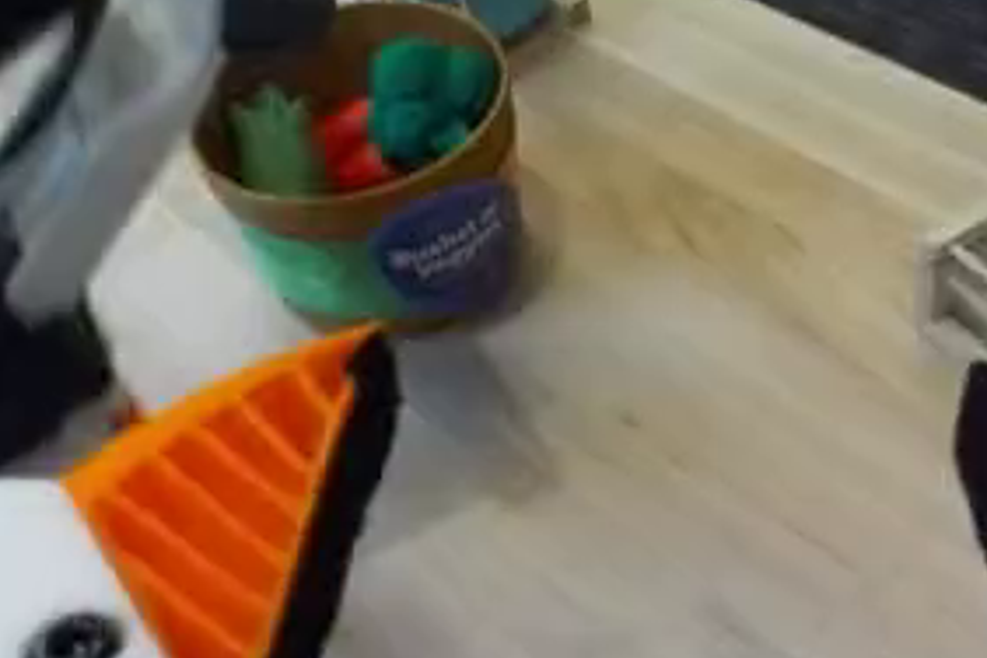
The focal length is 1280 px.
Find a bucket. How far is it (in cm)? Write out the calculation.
Pixel: (397, 253)
Edge pixels: (204, 164), (512, 164)
Apparent size = 512 - 204 = 308 px
Actual size ≈ 13.1 cm
Depth = focal length · actual size / apparent size = 1280 · 13.1 / 308 = 54.4 cm
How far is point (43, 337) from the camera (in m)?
0.367
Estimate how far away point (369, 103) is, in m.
0.551
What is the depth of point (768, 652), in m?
0.453
